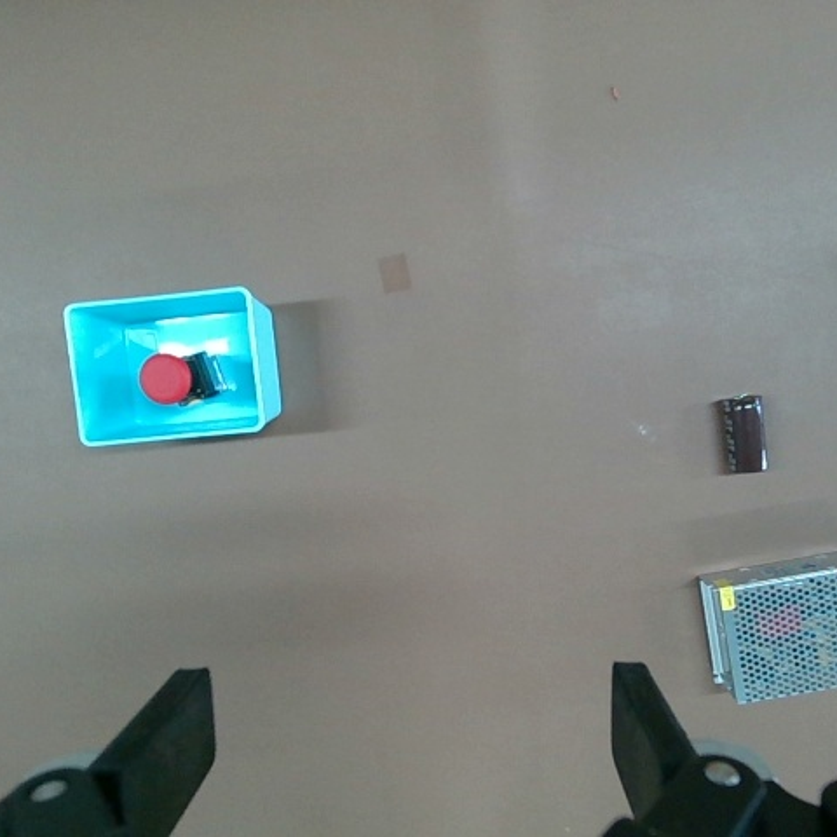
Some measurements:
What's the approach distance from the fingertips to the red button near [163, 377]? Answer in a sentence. The approach depth from the fingertips to the red button near [163, 377] is about 343 mm.
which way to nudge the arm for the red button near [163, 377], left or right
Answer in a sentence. To reach the red button near [163, 377], the hand has to go left.
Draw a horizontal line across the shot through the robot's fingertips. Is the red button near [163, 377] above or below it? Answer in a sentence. In the shot, the red button near [163, 377] is above the robot's fingertips.
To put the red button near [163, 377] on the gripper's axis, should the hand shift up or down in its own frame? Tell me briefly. Move the gripper up.
